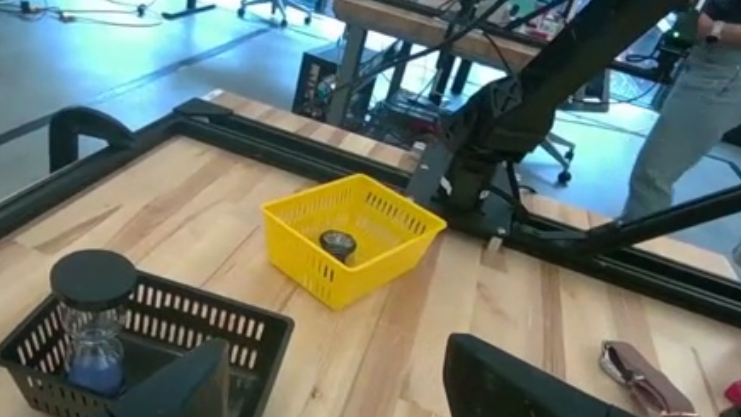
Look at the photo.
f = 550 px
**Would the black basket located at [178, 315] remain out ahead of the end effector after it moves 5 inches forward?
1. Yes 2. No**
1

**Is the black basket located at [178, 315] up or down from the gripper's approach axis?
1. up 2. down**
2

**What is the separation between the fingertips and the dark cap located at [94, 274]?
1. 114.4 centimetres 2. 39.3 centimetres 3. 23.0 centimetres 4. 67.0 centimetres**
3

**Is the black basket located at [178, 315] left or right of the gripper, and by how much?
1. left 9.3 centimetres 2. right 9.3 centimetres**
1

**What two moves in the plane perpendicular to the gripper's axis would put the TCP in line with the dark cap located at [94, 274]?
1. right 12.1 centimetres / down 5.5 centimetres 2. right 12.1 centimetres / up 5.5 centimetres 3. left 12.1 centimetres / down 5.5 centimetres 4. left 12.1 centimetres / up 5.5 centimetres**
3

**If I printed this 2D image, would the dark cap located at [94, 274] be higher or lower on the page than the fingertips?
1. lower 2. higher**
2

